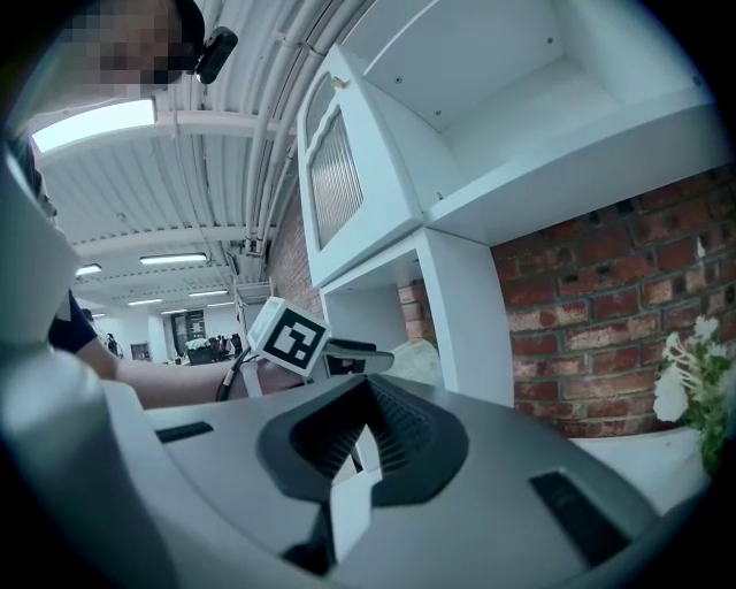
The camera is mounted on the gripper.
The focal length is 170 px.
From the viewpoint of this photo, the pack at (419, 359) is 28.9 centimetres away.
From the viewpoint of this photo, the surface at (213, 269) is 306.5 centimetres away.
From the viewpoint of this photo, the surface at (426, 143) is 22.8 centimetres away.
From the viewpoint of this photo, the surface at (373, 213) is 18.9 centimetres away.
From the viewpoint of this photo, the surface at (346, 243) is 24.5 centimetres away.
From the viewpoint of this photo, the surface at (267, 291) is 286.9 centimetres away.
